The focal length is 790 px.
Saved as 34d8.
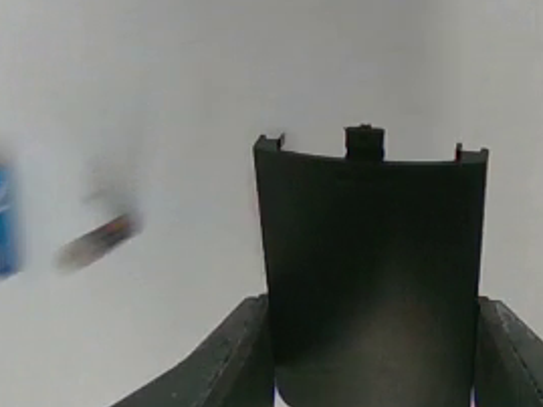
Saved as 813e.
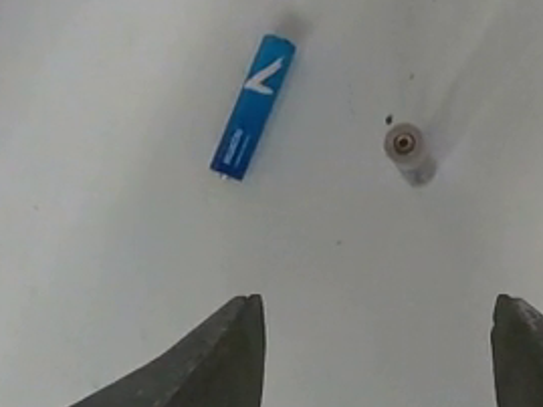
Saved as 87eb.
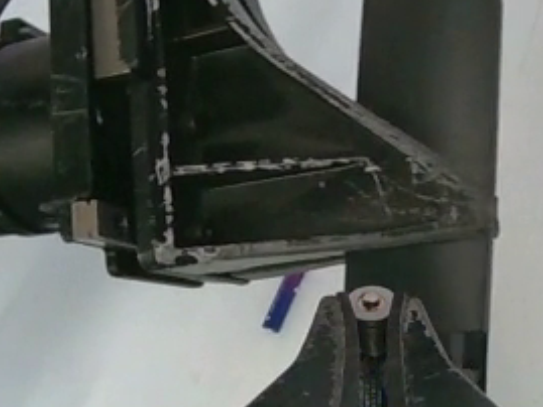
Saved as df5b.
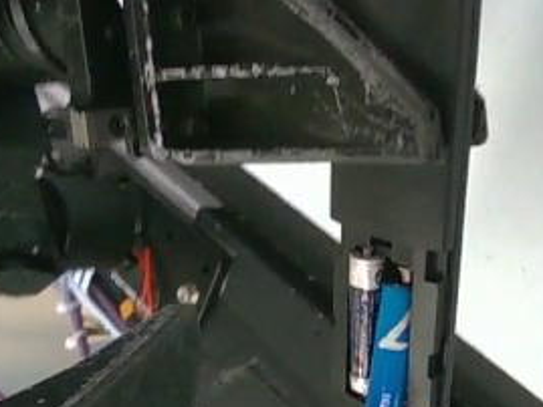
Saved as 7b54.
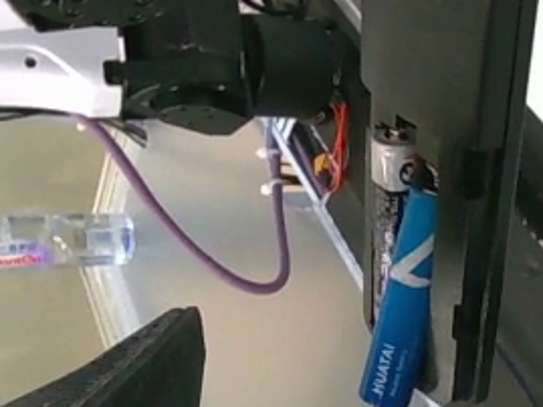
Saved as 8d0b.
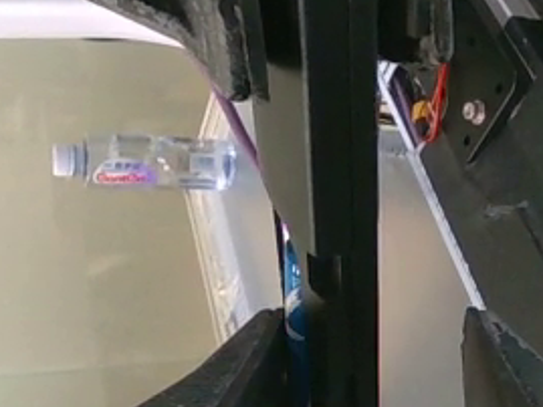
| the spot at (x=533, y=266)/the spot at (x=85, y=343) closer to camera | the spot at (x=533, y=266) |
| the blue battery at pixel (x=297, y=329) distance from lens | 124 mm |
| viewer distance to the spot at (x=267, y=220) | 789 mm |
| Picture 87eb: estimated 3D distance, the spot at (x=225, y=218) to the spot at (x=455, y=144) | 65 mm |
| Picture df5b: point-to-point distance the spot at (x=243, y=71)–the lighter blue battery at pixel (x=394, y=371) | 89 mm |
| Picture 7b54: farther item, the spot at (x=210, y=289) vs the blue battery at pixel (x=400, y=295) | the spot at (x=210, y=289) |
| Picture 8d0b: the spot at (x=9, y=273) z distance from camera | 1559 mm |
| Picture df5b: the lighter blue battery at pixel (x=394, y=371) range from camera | 209 mm |
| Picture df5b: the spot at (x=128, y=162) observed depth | 549 mm |
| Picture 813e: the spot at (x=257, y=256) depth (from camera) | 235 mm |
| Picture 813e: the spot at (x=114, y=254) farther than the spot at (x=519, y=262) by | 33 mm |
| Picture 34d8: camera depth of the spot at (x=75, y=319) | 328 mm |
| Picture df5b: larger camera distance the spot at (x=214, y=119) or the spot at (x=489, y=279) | the spot at (x=489, y=279) |
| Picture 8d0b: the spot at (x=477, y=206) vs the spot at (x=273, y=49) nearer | the spot at (x=273, y=49) |
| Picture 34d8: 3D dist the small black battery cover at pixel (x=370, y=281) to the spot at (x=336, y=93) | 152 mm |
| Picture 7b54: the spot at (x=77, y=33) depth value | 415 mm |
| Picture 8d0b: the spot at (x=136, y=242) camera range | 1637 mm |
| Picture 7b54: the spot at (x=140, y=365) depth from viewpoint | 111 mm |
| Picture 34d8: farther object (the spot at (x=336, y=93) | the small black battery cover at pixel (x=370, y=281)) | the spot at (x=336, y=93) |
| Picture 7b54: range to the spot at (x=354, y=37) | 486 mm |
